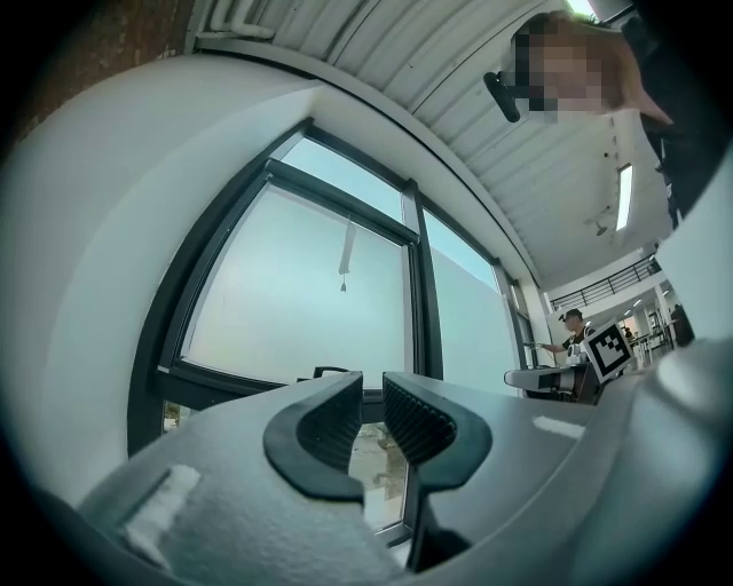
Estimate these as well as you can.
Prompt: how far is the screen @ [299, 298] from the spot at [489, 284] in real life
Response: 78.0 inches.

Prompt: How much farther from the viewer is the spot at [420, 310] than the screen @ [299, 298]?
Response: 7.4 inches.

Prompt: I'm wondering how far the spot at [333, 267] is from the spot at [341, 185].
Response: 23.0 inches.

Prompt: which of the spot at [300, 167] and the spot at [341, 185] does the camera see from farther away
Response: The spot at [341, 185].

